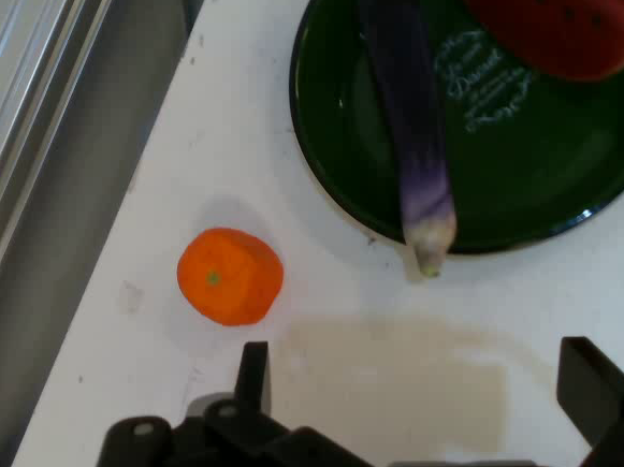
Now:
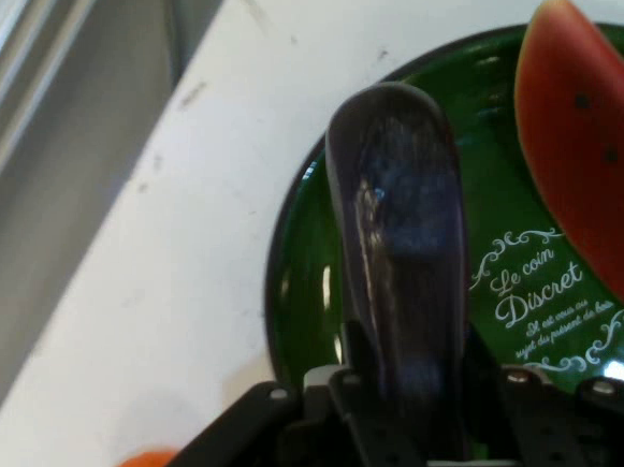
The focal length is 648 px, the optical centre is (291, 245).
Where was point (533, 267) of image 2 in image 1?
[469, 57]
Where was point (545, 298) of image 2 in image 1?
[479, 75]
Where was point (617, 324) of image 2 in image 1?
[528, 82]
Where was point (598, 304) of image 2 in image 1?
[514, 70]
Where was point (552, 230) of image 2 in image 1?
[478, 30]
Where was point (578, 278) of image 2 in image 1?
[499, 57]
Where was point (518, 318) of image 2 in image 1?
[463, 91]
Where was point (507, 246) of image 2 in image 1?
[451, 46]
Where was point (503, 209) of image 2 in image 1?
[445, 22]
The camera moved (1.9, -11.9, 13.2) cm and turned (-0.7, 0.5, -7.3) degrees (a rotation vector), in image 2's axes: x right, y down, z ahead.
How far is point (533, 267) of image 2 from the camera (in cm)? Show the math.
In image 1: (469, 57)
Lens distortion: small
With the camera's turn undone = (469, 57) rotated by (0.7, -0.5, 7.3) degrees = (486, 73)
Disparity in y = 73 - 267 = -194 px
Pixels from centre = 73 - 245 = -172 px
Depth = (focal length * move down - pixels from centre * move ahead) / disparity = (648 * (-11.9) - (-172) * 13.2) / (-194) = (-7711.2 - (-2270.4)) / (-194) = -5440.8 / (-194) = 28.0 cm
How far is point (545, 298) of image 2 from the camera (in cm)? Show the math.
In image 1: (479, 75)
Lens distortion: small
With the camera's turn undone = (479, 75) rotated by (0.7, -0.5, 7.3) degrees = (494, 92)
Disparity in y = 92 - 298 = -206 px
Pixels from centre = 92 - 245 = -153 px
Depth = (focal length * move down - pixels from centre * move ahead) / disparity = (648 * (-11.9) - (-153) * 13.2) / (-206) = (-7711.2 - (-2019.6)) / (-206) = -5691.6 / (-206) = 27.6 cm
